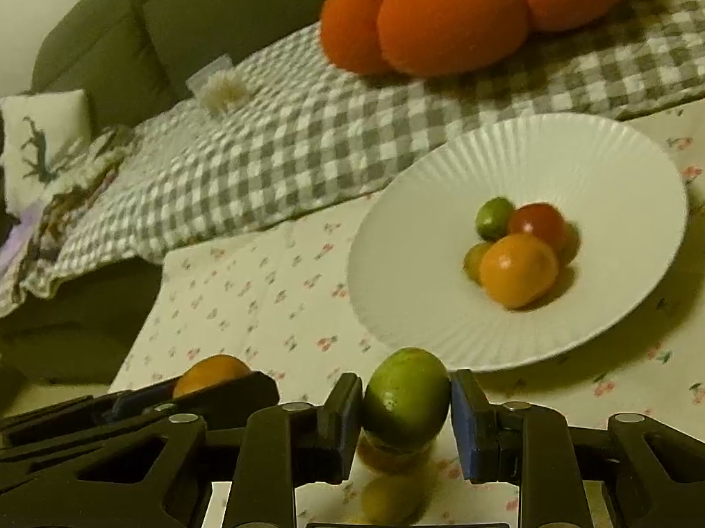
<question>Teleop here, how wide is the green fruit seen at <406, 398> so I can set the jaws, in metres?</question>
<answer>My estimate is 0.022 m.</answer>
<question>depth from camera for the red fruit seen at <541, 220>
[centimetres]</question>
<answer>The red fruit seen at <541, 220> sits about 30.0 cm away.</answer>
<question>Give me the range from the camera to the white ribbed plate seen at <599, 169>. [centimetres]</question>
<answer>Around 31.9 cm.</answer>
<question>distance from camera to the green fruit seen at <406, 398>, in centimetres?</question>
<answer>The green fruit seen at <406, 398> sits about 12.5 cm away.</answer>
